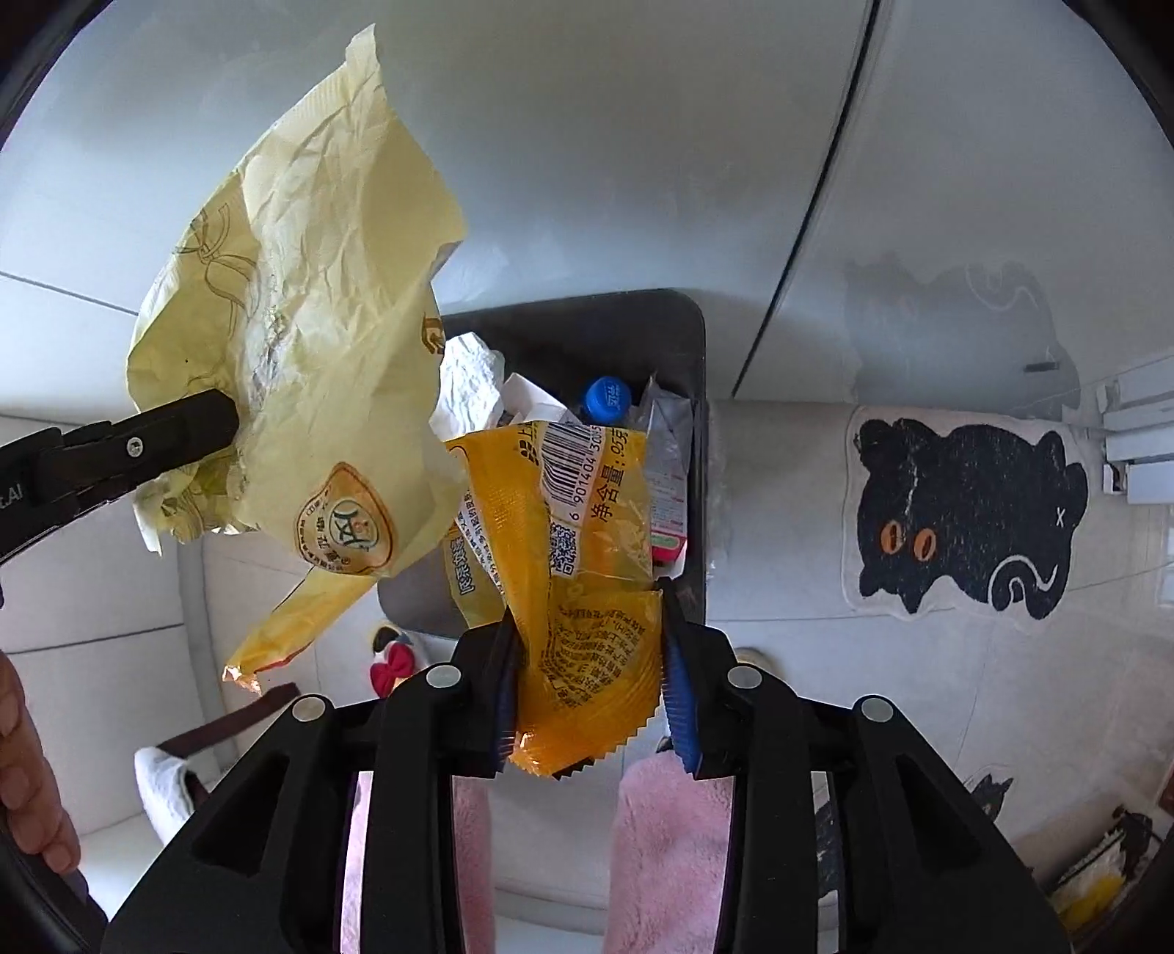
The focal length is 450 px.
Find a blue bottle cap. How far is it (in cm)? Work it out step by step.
Pixel: (607, 397)
Edges: (586, 391), (626, 411)
Apparent size = √((626 − 586)² + (411 − 391)²) = 45 px
True size ≈ 3.1 cm
Distance = focal length × true size ÷ apparent size = 450 × 3.1 ÷ 45 = 31.0 cm
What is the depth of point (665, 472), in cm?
33.9
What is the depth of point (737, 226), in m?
0.16
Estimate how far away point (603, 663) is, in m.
0.10
